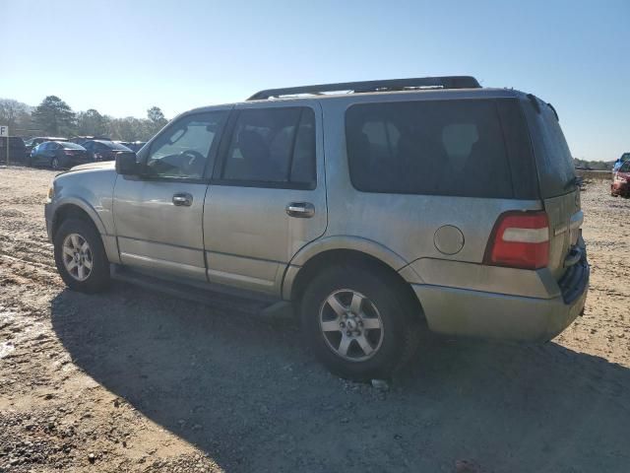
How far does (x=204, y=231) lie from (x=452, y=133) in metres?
2.09

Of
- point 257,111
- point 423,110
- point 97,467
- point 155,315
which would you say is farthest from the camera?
point 155,315

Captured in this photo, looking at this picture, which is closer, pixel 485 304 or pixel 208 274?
pixel 485 304

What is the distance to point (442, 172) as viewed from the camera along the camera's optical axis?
3.06m

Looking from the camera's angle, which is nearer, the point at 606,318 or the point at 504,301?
the point at 504,301

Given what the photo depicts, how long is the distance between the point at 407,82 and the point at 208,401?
2.61 metres

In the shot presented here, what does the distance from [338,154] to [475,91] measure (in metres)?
0.98

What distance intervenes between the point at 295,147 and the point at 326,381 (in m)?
1.72

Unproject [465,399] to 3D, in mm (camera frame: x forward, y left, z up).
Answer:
(3305, -1013, -1099)

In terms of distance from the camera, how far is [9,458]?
2.58 m

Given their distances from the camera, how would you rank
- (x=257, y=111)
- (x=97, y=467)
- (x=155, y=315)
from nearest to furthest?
(x=97, y=467)
(x=257, y=111)
(x=155, y=315)

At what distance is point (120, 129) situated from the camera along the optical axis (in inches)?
2869

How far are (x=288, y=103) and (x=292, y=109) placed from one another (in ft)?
0.24

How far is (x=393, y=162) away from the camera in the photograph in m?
3.24

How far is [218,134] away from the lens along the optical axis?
13.4ft

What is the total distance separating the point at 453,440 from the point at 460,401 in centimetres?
47

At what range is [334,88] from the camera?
386 centimetres

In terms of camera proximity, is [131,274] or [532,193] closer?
[532,193]

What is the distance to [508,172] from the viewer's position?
2.88 meters

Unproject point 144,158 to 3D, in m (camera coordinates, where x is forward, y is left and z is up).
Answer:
(4.51, 1.57, 0.72)

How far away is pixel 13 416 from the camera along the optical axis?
2.95 meters

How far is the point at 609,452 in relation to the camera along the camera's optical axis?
2.76 metres

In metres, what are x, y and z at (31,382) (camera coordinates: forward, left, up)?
(3.34, 1.94, -1.00)
